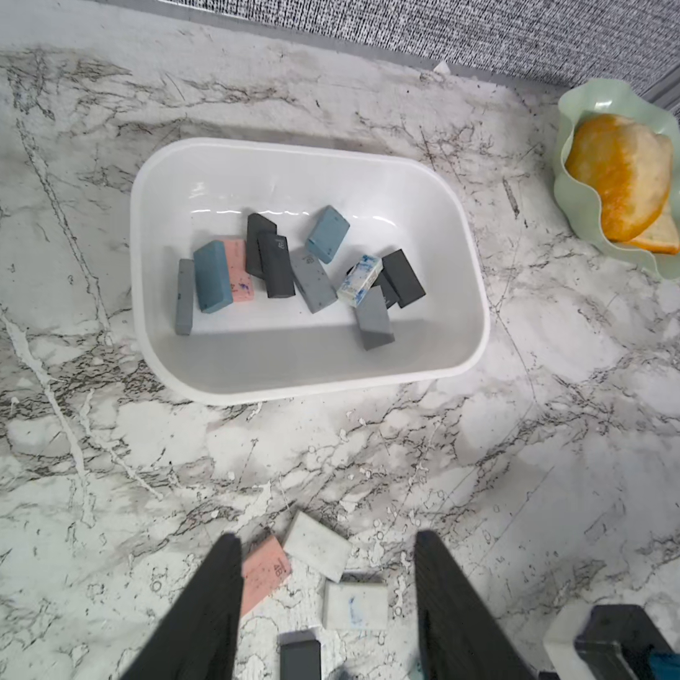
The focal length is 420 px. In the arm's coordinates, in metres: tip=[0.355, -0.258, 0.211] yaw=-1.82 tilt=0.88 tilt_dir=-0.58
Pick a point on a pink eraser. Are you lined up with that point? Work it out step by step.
Pink eraser: pixel (236, 247)
Spot straight below the gripper: (212, 502)
Offset right in the picture ≈ 0.002 m
Offset up in the picture ≈ 0.163 m
Picture right, in the arm's axes = (cos(yaw), sin(yaw)) = (cos(-1.82), sin(-1.82)) = (-0.247, -0.969)
Picture up, in the arm's axes = (-sin(yaw), cos(yaw)) = (0.969, -0.247)
Move = offset right × picture right + offset up × picture up = 0.002 × (-0.247, -0.969) + 0.163 × (0.969, -0.247) = (0.157, -0.042) m
New position = tip + move = (0.355, -0.258) + (0.157, -0.042) = (0.512, -0.300) m
Length of the move = √(0.157² + (-0.042)²) = 0.163 m
Lined up (within 0.02 m)? 0.163 ≥ 0.02, so no
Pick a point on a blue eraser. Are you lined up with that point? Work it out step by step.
Blue eraser: pixel (331, 228)
Spot straight below the gripper: (212, 502)
Offset right in the picture ≈ 0.075 m
Offset up in the picture ≈ 0.189 m
Picture right, in the arm's axes = (cos(yaw), sin(yaw)) = (cos(-1.82), sin(-1.82)) = (-0.247, -0.969)
Picture up, in the arm's axes = (-sin(yaw), cos(yaw)) = (0.969, -0.247)
Move = offset right × picture right + offset up × picture up = 0.075 × (-0.247, -0.969) + 0.189 × (0.969, -0.247) = (0.165, -0.119) m
New position = tip + move = (0.355, -0.258) + (0.165, -0.119) = (0.520, -0.377) m
Length of the move = √(0.165² + (-0.119)²) = 0.203 m
Lined up (within 0.02 m)? 0.203 ≥ 0.02, so no
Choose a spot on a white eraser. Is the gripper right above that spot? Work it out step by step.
White eraser: pixel (314, 544)
Spot straight below the gripper: (212, 502)
Offset right in the picture ≈ 0.066 m
Offset up in the picture ≈ -0.025 m
Picture right, in the arm's axes = (cos(yaw), sin(yaw)) = (cos(-1.82), sin(-1.82)) = (-0.247, -0.969)
Picture up, in the arm's axes = (-sin(yaw), cos(yaw)) = (0.969, -0.247)
Move = offset right × picture right + offset up × picture up = 0.066 × (-0.247, -0.969) + (-0.025) × (0.969, -0.247) = (-0.041, -0.058) m
New position = tip + move = (0.355, -0.258) + (-0.041, -0.058) = (0.314, -0.316) m
Length of the move = √((-0.041)² + (-0.058)²) = 0.071 m
Lined up (within 0.02 m)? 0.071 ≥ 0.02, so no
